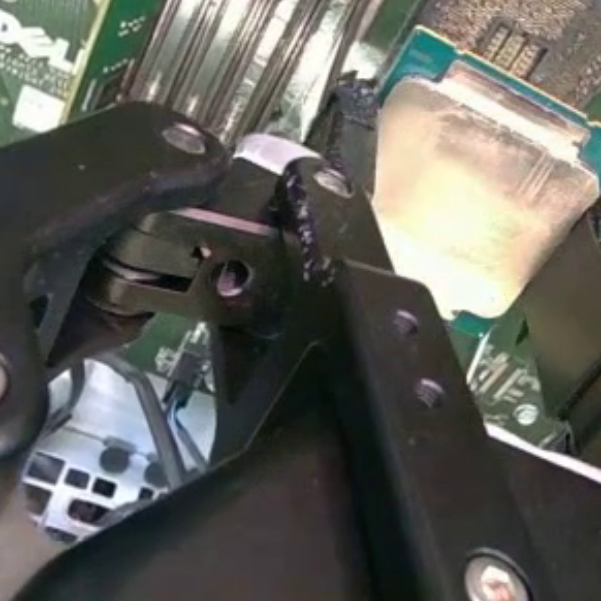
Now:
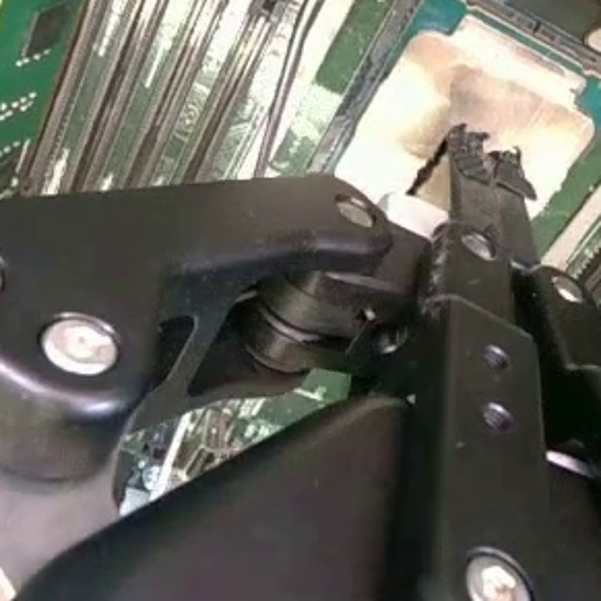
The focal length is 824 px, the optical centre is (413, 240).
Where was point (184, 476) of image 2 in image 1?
hidden
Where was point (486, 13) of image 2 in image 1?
out of view
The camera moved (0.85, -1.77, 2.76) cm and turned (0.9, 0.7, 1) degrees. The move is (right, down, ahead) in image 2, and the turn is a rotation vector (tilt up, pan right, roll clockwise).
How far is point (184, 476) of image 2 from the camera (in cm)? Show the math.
Match in image 1: hidden, so can't triangulate
Depth ≈ 23.0 cm
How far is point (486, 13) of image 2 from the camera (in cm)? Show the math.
Match in image 1: out of view, so can't triangulate
Depth ≈ 15.6 cm
